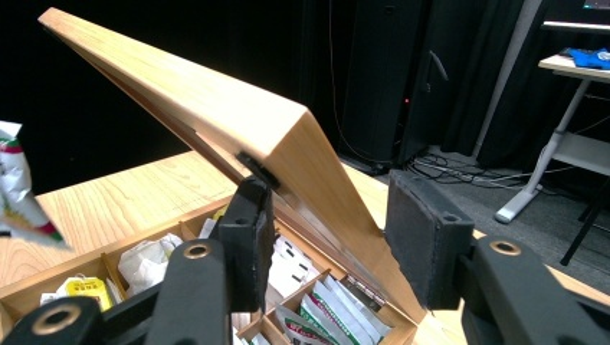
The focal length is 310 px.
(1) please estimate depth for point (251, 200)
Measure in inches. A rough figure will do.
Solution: Around 3 inches.
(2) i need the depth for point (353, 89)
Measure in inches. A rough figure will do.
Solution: Around 69 inches.
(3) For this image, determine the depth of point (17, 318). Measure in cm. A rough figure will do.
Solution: Around 24 centimetres.
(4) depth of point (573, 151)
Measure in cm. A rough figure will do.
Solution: Around 155 centimetres.
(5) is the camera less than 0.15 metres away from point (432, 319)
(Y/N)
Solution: N.
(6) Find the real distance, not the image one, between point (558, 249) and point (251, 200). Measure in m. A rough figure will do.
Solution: Around 1.81 metres.
